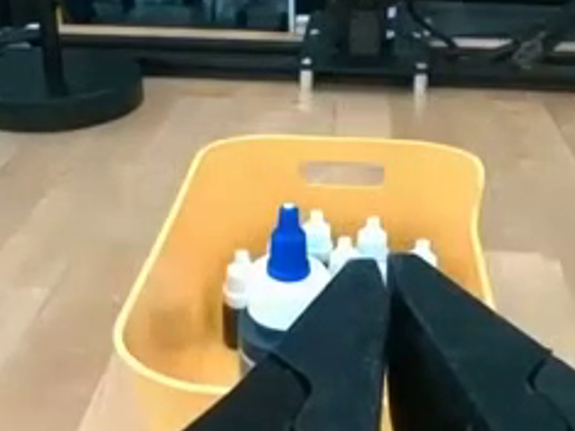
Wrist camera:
Question: which is nearer, pixel (x=297, y=35) or pixel (x=497, y=175)
Answer: pixel (x=497, y=175)

Question: I'm trying to figure out if pixel (x=280, y=116) or pixel (x=214, y=356) is closer to the camera. Which?
Answer: pixel (x=214, y=356)

Question: Compare the depth of pixel (x=446, y=138) and pixel (x=495, y=6); which is closer to the camera?
Answer: pixel (x=446, y=138)

Question: What's the depth of pixel (x=466, y=297) in this frame (inches)? Just the number.
Answer: 4

